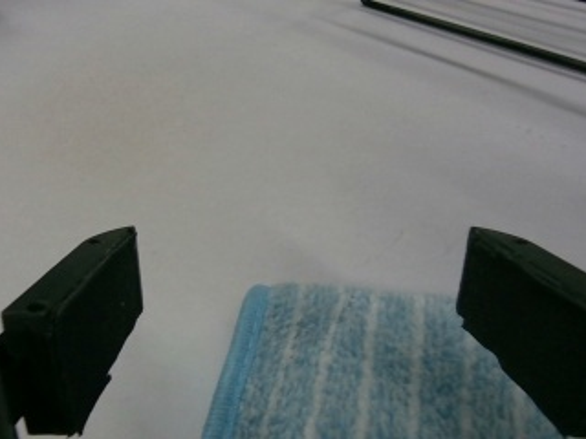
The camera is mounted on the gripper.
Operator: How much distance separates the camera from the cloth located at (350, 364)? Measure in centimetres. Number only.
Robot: 13.0
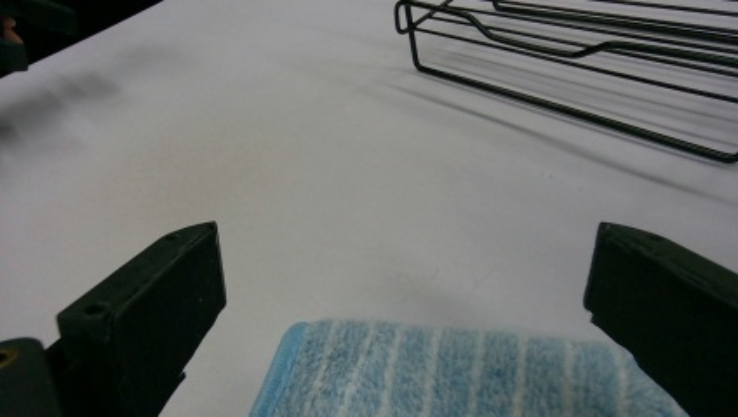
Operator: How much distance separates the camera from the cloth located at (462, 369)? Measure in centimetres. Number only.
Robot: 13.4
